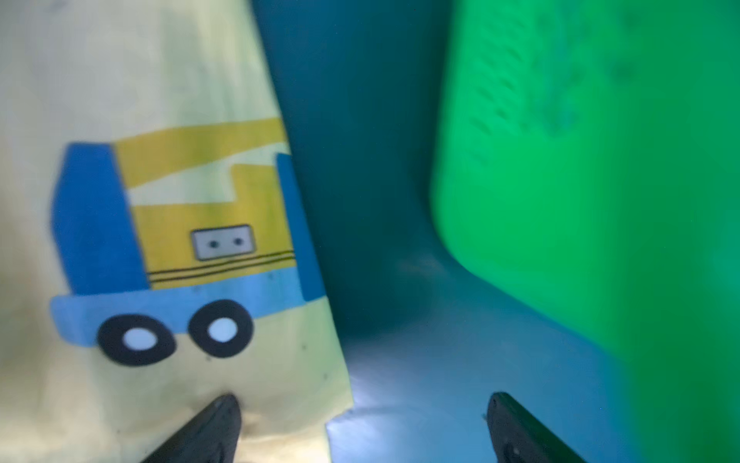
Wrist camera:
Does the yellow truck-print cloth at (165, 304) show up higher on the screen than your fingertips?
Yes.
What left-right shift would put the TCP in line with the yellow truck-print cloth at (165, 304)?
Left: 2.6 inches.
